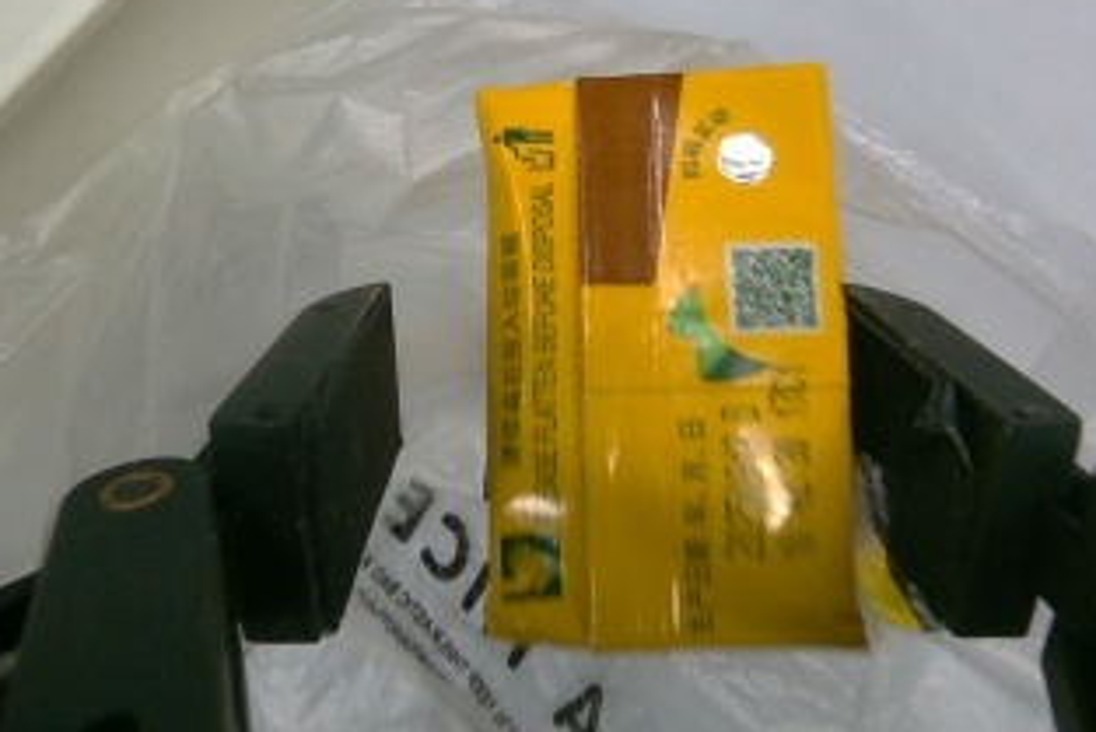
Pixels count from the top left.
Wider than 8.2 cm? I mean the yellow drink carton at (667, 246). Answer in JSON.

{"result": false}

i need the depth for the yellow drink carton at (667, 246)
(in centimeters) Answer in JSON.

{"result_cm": 8.1}

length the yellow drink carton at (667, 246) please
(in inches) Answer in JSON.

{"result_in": 2.4}

